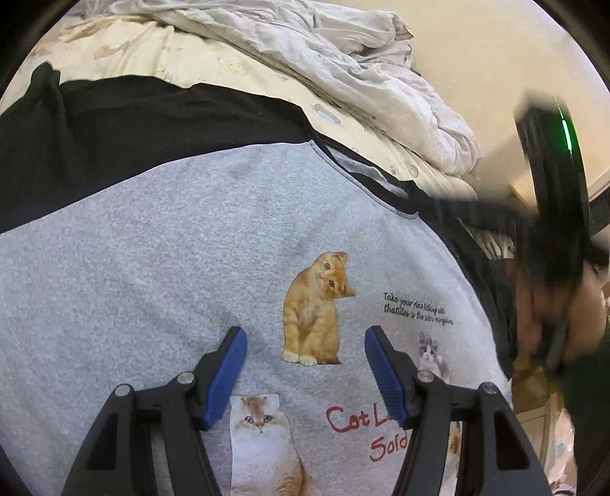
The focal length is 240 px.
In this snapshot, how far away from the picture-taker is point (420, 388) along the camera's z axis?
67mm

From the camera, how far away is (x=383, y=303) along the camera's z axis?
171 millimetres

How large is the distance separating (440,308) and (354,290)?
10.5 centimetres

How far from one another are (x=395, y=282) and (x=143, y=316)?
0.589ft

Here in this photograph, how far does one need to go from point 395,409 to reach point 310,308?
0.273 feet

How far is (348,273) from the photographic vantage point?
0.17 meters

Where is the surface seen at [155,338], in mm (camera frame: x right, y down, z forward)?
(-73, 36, 95)

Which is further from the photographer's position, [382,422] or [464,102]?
[464,102]

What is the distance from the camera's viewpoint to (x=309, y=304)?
0.14 metres

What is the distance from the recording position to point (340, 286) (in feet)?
0.52

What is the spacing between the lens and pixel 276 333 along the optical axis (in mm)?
127

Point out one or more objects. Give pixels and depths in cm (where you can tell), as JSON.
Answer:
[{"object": "grey shirt", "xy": [160, 244]}, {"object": "orange cat", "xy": [314, 309], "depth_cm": 14.3}, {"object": "rumpled white duvet", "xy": [365, 76], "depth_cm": 30.9}, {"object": "cream bedsheet", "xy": [198, 57]}]

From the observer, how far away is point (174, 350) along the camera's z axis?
0.318 feet

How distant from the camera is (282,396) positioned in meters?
0.11

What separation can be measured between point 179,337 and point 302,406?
7.4 cm

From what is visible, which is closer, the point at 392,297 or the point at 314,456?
the point at 314,456

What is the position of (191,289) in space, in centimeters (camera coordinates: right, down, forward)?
(-6.0, 1.3, 11.4)

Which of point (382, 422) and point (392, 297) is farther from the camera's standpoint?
point (392, 297)
